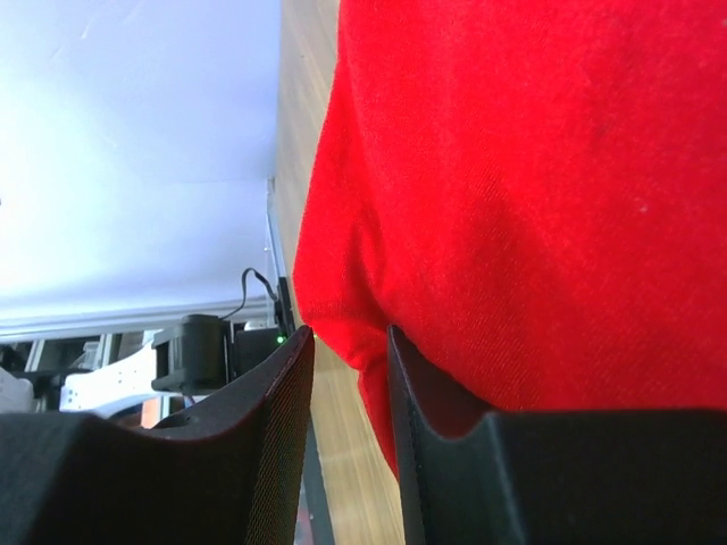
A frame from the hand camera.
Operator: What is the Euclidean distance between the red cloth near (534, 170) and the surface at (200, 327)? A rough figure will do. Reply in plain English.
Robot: Estimated: 45 cm.
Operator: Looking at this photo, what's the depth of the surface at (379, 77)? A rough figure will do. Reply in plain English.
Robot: It's roughly 13 cm from the lens.
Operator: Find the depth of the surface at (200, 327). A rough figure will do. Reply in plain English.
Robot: It's about 48 cm away.
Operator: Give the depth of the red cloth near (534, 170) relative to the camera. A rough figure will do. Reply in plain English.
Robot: About 9 cm from the camera.
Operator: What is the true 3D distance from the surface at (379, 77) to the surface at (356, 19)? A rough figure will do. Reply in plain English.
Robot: Close to 2 cm.
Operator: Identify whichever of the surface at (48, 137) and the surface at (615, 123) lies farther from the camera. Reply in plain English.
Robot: The surface at (48, 137) is the more distant one.
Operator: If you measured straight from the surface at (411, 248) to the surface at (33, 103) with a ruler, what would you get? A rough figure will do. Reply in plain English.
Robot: Best guess: 65 cm.
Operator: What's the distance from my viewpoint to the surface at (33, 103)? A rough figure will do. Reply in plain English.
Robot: Its depth is about 57 cm.
